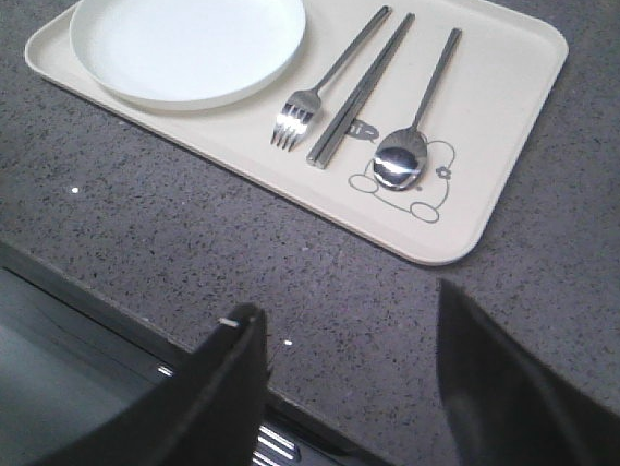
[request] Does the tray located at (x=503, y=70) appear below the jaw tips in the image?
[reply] no
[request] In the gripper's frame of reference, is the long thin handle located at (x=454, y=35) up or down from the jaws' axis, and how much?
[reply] 0.034 m up
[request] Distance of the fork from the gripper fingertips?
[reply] approx. 0.294 m
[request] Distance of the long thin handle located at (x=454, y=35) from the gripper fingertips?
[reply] approx. 0.392 m
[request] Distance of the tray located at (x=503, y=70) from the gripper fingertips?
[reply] approx. 0.374 m
